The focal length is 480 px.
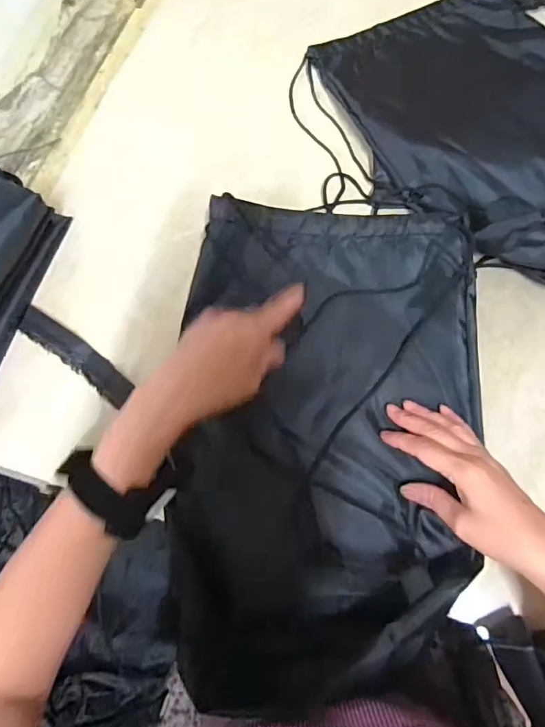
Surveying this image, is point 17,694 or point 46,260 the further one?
point 46,260

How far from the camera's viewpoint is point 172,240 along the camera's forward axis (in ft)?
1.64

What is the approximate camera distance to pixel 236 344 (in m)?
0.37

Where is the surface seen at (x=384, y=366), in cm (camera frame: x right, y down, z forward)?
(10.8, -0.1, 45.2)

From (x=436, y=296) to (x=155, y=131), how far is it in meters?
0.37

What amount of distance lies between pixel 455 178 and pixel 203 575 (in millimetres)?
444

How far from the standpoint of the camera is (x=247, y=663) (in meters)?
0.40

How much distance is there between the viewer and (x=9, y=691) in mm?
309

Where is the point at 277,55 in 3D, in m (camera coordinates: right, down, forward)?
(0.007, -0.398, 0.562)

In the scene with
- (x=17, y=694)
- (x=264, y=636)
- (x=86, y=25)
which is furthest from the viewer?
(x=86, y=25)

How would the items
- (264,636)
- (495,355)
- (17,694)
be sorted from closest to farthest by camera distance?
(17,694) → (264,636) → (495,355)

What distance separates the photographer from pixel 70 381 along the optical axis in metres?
0.47

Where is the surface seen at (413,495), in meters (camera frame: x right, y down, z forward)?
(0.120, 0.106, 0.415)

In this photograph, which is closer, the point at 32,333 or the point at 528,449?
the point at 528,449

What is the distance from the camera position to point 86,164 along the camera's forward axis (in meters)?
0.53

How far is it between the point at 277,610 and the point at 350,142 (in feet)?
1.53

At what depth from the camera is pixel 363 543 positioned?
0.42m

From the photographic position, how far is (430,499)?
40.3cm

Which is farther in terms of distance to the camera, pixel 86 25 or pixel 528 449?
pixel 86 25

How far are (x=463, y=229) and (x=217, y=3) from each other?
488 millimetres

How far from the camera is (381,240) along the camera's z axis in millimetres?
469

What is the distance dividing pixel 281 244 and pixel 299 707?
0.38 metres

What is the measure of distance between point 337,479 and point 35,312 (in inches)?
13.44
